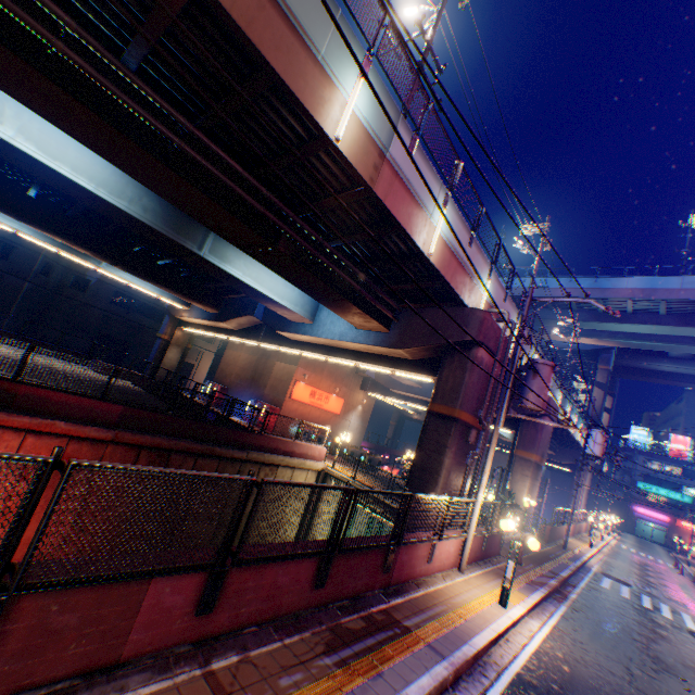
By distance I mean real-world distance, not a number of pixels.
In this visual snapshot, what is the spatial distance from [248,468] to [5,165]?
753 inches

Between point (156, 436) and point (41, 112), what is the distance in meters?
10.8

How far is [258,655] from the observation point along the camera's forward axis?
4793mm

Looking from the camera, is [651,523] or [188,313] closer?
[188,313]

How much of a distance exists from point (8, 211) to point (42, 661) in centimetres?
2398

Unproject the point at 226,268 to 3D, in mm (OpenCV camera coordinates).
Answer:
(-5545, -3606, 15914)

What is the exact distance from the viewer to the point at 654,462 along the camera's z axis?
222 ft

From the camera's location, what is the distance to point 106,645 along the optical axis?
382 cm

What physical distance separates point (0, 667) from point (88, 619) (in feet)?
2.16

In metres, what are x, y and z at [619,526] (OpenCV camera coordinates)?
(52.40, 34.41, 66.94)

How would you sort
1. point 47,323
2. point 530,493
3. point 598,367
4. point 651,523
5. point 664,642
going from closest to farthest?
point 664,642, point 530,493, point 47,323, point 598,367, point 651,523

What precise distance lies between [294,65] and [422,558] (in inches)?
477

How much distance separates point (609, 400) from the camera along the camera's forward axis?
59.9m

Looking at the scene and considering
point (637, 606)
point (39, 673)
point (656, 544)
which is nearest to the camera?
point (39, 673)

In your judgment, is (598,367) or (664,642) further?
(598,367)

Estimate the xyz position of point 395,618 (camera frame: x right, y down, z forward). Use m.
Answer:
(0.97, 5.42, 6.95)

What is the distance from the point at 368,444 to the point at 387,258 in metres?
36.5

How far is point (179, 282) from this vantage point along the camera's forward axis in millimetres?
25188

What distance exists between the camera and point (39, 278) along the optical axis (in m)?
35.8

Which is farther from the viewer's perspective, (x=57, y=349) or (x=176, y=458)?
(x=57, y=349)

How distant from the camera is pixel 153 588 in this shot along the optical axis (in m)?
4.12

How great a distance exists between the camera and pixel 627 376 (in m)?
57.5

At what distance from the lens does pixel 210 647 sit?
180 inches
